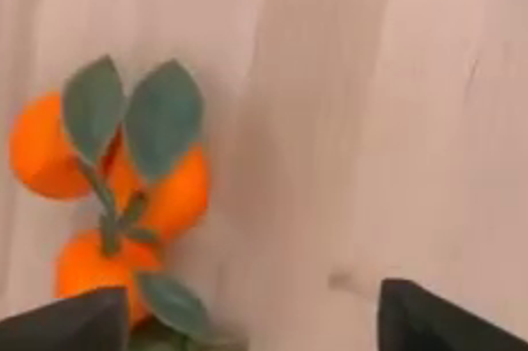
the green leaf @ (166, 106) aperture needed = 4 cm
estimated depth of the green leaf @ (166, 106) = 29 cm
